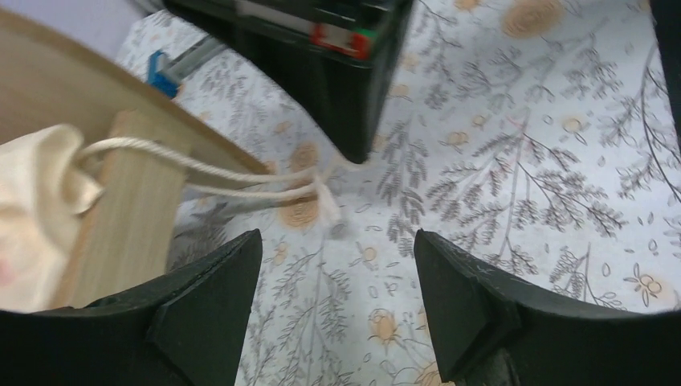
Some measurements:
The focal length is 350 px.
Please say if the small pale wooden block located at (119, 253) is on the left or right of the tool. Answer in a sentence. The small pale wooden block located at (119, 253) lies to the gripper's left.
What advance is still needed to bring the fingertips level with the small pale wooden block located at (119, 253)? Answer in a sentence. The forward distance from the fingertips along the gripper's axis to the small pale wooden block located at (119, 253) is 1.8 cm.
